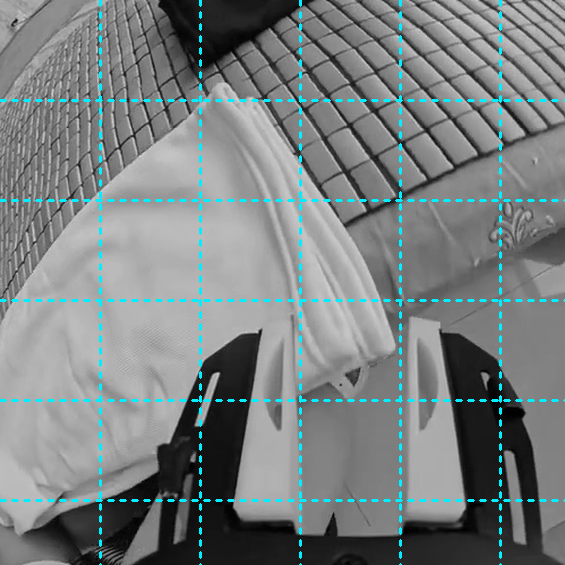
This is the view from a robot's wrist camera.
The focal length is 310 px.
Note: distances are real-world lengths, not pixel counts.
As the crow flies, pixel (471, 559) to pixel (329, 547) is 25 millimetres.
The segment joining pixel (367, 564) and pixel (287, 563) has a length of 14 millimetres.
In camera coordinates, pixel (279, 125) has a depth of 283 millimetres.
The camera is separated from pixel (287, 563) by 40 millimetres.
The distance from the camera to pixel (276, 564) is 40 millimetres.
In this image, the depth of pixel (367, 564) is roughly 37 millimetres.
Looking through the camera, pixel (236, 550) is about 43 millimetres away.
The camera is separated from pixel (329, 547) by 42 millimetres.
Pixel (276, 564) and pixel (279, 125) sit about 312 millimetres from each other.
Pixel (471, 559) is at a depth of 33 millimetres.
